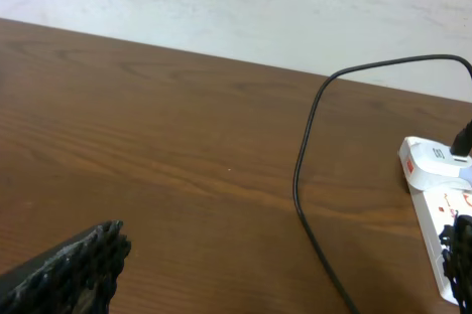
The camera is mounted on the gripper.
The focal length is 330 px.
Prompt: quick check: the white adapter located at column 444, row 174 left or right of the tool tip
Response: right

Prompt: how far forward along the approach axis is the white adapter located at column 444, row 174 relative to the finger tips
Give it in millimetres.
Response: 201

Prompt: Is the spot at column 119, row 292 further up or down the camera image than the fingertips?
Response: down

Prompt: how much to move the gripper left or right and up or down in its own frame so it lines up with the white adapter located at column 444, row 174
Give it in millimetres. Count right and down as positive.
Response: [161, 100]

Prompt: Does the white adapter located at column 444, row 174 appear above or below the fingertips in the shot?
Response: above

